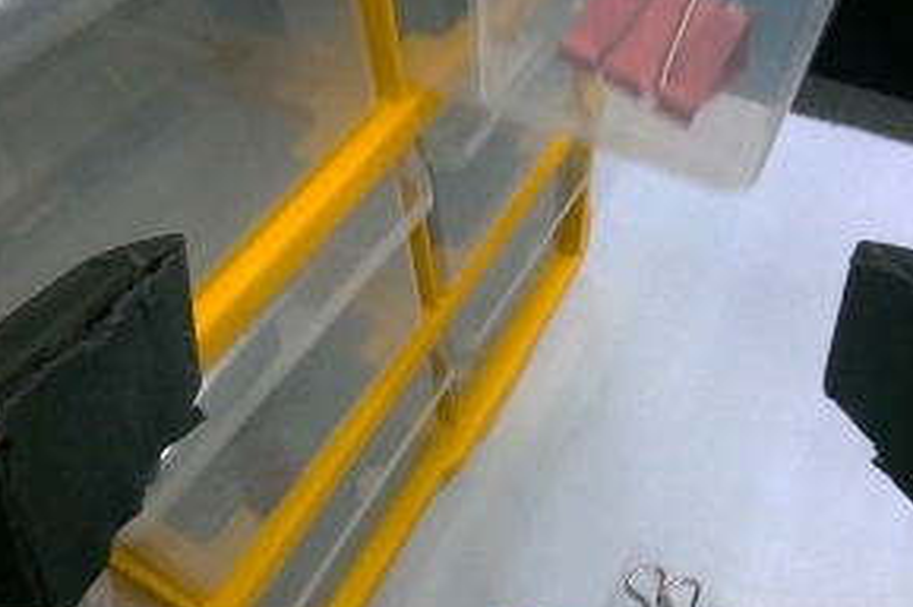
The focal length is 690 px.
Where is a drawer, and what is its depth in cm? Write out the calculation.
Location: (263, 437)
Endpoints: (150, 562), (428, 201)
Size in the image = √((428 − 150)² + (562 − 201)²) = 456 px
True size ≈ 11.6 cm
Depth = focal length × true size / size in the image = 690 × 11.6 / 456 = 17.6 cm
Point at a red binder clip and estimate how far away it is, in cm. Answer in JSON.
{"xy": [655, 42], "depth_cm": 14.3}
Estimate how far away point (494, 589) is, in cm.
29.7
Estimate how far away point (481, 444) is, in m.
0.341
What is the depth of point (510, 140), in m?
0.252
